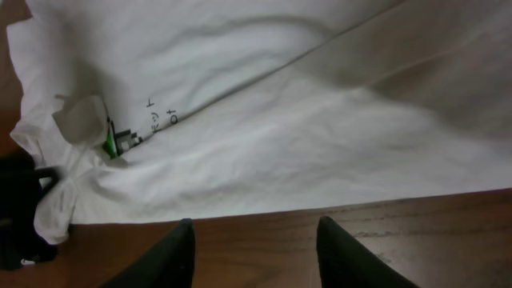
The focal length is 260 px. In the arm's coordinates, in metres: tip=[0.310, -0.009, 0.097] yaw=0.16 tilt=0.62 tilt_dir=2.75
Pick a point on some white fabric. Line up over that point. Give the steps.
White fabric: pixel (374, 123)
Spot straight below the gripper: (333, 176)
Gap right in the picture ≈ 0.024 m
Gap up in the picture ≈ 0.039 m
Picture right, in the arm's axes = (cos(yaw), sin(yaw)) = (cos(0.16), sin(0.16)) = (0.987, 0.159)
Picture up, in the arm's axes = (-sin(yaw), cos(yaw)) = (-0.159, 0.987)
Move = gap right * picture right + gap up * picture up = 0.024 * (0.987, 0.159) + 0.039 * (-0.159, 0.987) = (0.017, 0.042) m
Target = tip + move = (0.310, -0.009) + (0.017, 0.042) = (0.327, 0.033) m
Length of the move = sqrt(0.017^2 + 0.042^2) = 0.045 m
Lined up already (within 0.02 m)? 0.045 >= 0.02, so no
